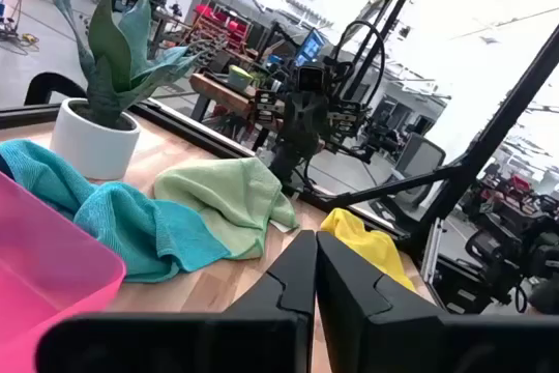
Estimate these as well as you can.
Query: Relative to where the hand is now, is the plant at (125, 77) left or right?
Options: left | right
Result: left
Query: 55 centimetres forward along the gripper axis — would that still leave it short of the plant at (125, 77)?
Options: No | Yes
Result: No
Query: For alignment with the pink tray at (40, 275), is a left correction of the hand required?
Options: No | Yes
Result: Yes
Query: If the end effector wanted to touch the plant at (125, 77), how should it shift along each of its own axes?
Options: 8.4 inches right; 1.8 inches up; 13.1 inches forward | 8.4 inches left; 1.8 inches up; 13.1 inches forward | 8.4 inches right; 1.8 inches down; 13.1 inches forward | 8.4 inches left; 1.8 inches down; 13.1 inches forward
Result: 8.4 inches left; 1.8 inches up; 13.1 inches forward
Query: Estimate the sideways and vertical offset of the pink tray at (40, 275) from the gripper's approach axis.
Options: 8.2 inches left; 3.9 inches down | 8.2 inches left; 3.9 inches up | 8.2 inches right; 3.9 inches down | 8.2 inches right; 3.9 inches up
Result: 8.2 inches left; 3.9 inches down
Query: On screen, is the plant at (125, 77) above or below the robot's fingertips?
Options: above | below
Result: above
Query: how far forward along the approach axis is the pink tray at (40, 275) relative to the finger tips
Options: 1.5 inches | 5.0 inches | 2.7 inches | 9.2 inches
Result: 5.0 inches
